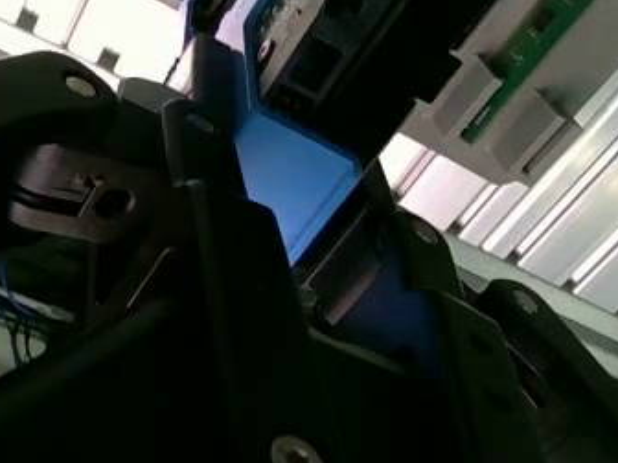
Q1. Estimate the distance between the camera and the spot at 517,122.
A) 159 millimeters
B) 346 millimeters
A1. B)

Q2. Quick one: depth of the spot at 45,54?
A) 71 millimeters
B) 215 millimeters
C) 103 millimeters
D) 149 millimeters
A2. C)

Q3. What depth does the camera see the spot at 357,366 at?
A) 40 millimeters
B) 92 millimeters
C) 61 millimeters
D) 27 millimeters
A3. B)

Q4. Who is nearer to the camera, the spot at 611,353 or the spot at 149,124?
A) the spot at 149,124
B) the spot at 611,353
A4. A)

